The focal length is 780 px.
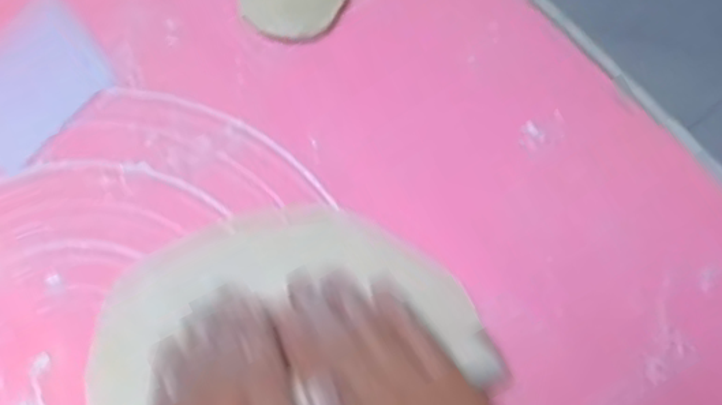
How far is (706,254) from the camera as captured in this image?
454mm

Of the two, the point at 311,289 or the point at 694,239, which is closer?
the point at 311,289

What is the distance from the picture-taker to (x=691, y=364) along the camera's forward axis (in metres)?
0.43

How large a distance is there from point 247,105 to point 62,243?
0.449 ft

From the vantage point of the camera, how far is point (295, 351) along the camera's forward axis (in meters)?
0.38

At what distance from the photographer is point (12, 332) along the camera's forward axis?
1.331 ft

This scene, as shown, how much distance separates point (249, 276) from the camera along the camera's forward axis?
1.367ft

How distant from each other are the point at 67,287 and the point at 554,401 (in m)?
0.27

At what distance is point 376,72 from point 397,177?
0.07 meters

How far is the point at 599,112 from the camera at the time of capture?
479mm

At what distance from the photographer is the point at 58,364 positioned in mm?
400

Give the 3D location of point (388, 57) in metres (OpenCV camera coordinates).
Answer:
(0.016, -0.090, 0.493)

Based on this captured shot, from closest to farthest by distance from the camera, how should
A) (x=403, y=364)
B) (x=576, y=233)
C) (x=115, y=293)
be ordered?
(x=403, y=364)
(x=115, y=293)
(x=576, y=233)

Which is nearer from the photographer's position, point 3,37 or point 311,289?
point 311,289

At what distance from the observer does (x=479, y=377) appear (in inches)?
15.55

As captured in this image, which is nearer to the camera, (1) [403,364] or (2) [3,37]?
(1) [403,364]

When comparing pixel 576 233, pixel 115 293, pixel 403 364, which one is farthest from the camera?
pixel 576 233

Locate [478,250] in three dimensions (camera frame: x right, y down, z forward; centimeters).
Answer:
(6.5, 2.7, 44.8)

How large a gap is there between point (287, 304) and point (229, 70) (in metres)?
0.16

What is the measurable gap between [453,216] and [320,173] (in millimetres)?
81

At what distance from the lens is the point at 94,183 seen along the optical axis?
44.1 centimetres

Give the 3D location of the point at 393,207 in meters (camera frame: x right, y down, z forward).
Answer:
(0.018, 0.003, 0.450)

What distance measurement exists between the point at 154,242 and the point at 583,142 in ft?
0.84
